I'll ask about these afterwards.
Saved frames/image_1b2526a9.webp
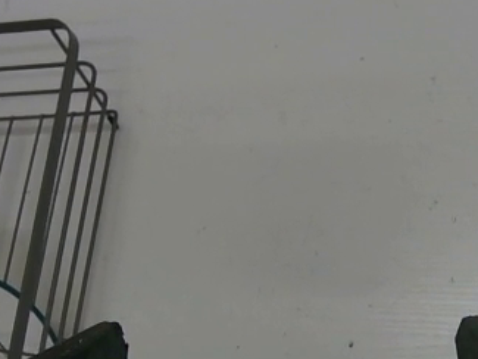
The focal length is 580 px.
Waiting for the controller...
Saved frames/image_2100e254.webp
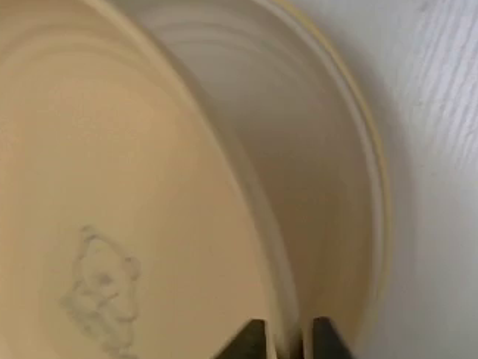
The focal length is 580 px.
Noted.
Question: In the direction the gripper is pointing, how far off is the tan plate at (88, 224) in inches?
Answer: 2.2 inches

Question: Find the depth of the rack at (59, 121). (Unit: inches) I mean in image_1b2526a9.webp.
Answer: 15.1 inches

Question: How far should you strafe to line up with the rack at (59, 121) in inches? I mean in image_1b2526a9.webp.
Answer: 6.3 inches left

